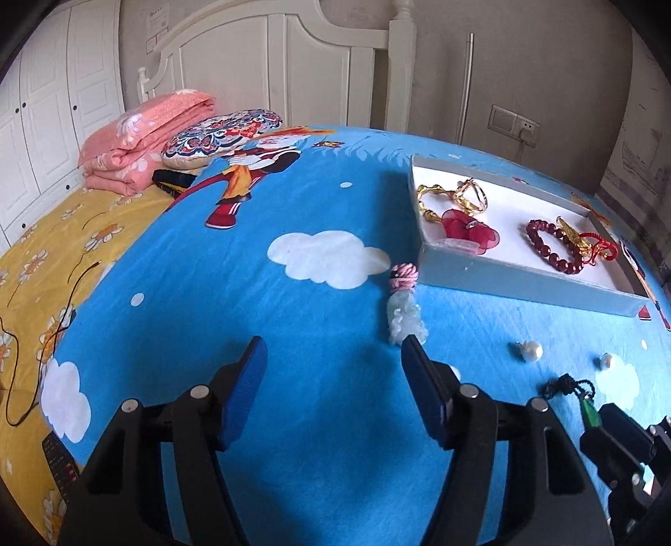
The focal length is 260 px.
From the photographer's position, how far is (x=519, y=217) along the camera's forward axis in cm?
22.9

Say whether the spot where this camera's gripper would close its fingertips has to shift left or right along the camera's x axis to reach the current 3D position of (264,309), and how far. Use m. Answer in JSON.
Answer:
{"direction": "left", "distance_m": 0.042}

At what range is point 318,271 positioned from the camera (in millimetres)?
173

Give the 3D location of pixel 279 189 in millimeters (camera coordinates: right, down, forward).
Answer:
(-58, -92, 258)

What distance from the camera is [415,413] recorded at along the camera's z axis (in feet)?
0.352

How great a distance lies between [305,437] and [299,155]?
12.92 inches

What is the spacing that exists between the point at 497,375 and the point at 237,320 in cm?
15.4

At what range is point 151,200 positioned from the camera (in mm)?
622

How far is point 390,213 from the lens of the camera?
0.226 metres

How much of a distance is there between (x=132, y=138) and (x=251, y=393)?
945mm

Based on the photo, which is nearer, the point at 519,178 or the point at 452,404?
the point at 452,404

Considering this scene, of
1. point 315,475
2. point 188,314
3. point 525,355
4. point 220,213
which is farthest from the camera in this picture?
point 220,213

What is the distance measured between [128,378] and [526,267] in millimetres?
257

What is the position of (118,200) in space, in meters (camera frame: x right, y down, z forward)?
(-0.783, -0.273, 0.661)

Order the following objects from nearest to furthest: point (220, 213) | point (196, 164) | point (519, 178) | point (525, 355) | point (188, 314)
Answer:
1. point (525, 355)
2. point (188, 314)
3. point (220, 213)
4. point (519, 178)
5. point (196, 164)

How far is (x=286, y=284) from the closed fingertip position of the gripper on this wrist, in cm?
5.4

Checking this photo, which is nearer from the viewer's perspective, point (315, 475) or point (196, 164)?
point (315, 475)

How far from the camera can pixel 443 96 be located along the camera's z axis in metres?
0.607

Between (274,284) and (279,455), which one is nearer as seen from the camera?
(279,455)

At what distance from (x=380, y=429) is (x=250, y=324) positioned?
0.091m

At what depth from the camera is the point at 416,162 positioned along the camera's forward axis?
0.259m

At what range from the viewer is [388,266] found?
6.96 inches

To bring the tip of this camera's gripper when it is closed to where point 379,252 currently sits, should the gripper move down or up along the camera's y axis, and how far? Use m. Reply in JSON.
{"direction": "up", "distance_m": 0.052}

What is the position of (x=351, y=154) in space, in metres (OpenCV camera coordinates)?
(0.023, -0.170, 0.332)

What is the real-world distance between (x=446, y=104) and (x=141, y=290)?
0.869m

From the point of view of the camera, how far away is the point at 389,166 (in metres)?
0.309

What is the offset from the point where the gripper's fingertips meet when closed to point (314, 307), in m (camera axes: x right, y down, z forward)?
(-0.012, -0.017, 0.021)
